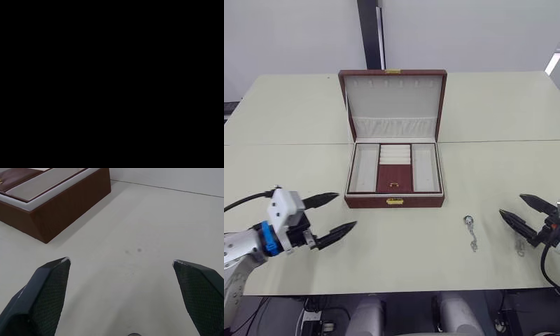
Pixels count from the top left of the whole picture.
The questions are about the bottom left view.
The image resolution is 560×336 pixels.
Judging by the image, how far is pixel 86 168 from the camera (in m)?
0.24

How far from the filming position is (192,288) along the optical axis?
81mm

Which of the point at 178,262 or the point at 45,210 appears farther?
the point at 45,210

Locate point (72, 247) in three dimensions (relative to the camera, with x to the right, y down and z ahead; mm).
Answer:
(-53, -6, 200)

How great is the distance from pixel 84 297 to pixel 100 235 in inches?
3.65

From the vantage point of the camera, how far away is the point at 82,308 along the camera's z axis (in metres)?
0.14

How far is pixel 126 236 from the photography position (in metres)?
0.20

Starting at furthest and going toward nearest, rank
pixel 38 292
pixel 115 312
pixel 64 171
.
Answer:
pixel 64 171 → pixel 115 312 → pixel 38 292

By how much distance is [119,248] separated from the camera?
0.19 meters

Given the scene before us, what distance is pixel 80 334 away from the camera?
0.404 feet

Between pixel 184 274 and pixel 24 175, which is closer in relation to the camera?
pixel 184 274

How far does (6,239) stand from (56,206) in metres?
0.10

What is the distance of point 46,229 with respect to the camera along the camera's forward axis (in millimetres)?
201

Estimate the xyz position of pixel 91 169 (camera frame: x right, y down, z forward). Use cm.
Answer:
(-3.3, -13.1, 23.8)

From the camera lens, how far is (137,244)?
0.19 metres

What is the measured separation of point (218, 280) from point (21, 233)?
25.5 cm

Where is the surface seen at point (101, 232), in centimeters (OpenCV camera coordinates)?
(-1.5, -2.7, 21.5)

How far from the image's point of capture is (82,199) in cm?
23.9

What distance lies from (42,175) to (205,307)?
0.27 m

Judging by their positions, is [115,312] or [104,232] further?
[104,232]

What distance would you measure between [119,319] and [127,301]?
0.68 inches

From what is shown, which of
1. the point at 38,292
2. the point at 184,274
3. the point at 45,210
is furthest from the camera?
the point at 45,210

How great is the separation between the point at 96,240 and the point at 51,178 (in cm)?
13.8
